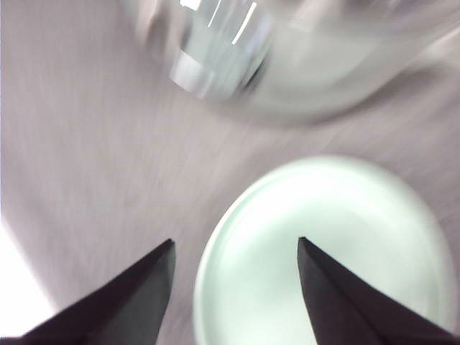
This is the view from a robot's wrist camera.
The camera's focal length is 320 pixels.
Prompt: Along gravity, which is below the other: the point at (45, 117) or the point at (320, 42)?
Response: the point at (45, 117)

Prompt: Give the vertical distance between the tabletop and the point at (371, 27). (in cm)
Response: 13.5 cm

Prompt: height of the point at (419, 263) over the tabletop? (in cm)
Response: 1.9 cm

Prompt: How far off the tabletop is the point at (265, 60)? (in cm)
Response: 10.4 cm

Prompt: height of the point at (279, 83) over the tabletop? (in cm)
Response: 8.6 cm

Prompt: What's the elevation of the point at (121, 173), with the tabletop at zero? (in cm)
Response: 0.0 cm

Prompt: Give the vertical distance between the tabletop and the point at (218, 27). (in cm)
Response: 11.6 cm

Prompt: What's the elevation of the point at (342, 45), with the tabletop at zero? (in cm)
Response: 12.4 cm

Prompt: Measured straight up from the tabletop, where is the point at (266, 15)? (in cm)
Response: 13.3 cm

